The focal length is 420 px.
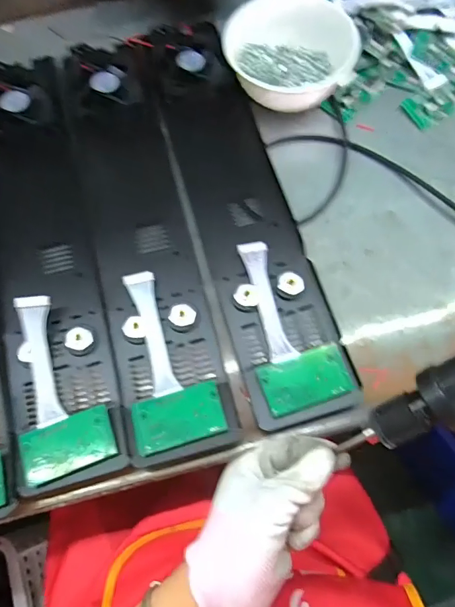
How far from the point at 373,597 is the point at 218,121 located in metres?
0.47

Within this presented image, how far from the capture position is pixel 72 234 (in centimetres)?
43.8

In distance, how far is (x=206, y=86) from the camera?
19.36 inches

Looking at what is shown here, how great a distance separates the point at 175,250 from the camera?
1.421 feet

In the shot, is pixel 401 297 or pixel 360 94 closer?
pixel 401 297

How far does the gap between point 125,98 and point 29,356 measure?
304 mm

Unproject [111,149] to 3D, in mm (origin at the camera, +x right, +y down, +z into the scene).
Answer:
(-129, -171, 465)

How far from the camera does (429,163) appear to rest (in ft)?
1.52

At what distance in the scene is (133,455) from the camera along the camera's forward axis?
13.77 inches

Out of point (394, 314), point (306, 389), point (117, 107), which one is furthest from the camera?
point (117, 107)

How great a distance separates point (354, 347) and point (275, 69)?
33.4cm

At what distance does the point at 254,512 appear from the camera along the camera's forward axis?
26.6 centimetres

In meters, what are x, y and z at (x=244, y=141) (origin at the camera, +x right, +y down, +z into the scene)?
(0.019, -0.180, 0.465)

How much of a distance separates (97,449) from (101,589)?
0.650 ft

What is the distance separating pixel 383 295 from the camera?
41.8cm

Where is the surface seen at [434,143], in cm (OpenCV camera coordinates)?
(23.4, -18.1, 47.4)

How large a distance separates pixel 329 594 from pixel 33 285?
0.37 metres

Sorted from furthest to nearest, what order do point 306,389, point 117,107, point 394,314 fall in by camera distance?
point 117,107, point 394,314, point 306,389

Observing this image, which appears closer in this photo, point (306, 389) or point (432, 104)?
point (306, 389)

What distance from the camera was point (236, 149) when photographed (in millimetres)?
463

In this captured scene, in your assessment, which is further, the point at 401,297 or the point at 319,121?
the point at 319,121

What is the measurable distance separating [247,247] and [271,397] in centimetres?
14.7

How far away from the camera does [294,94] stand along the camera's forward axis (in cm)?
46.5
